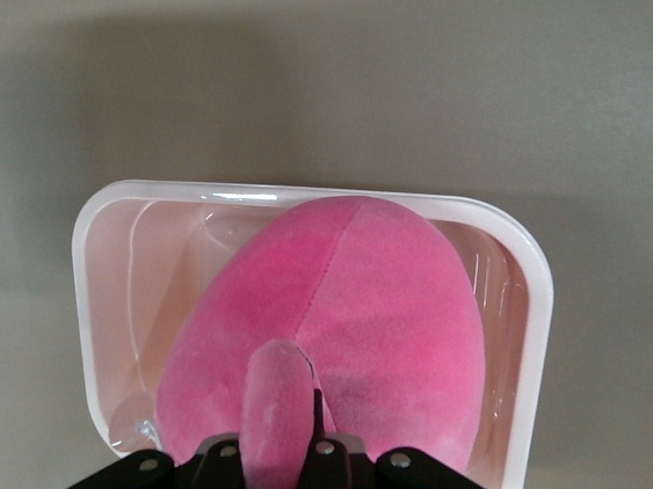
Which is nearer in depth, the surface at x=523, y=394 or the surface at x=450, y=398?
A: the surface at x=450, y=398
B: the surface at x=523, y=394
A

Not the pixel distance, the real one: how far is the surface at x=22, y=214 from the surface at x=523, y=394?
A: 34 inches
B: 22 inches
C: 53 inches
D: 14 inches
B

In terms of distance from the camera, does the surface at x=525, y=148 exceed the surface at x=381, y=462?
A: Yes
B: No
A

From this vantage point, how far off is the surface at x=166, y=1?
A: 9 inches
B: 16 inches
B

